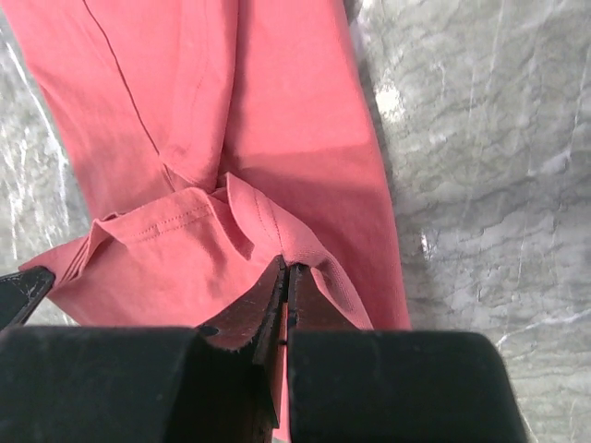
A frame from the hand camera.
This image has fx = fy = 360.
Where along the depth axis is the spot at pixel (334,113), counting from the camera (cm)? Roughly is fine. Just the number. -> 18
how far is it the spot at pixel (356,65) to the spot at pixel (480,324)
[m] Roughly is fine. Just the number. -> 0.15
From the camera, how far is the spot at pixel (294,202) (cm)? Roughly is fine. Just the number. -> 20
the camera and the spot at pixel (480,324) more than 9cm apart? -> Yes
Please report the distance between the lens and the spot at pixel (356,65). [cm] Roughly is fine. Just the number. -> 17
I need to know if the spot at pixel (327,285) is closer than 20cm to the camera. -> Yes
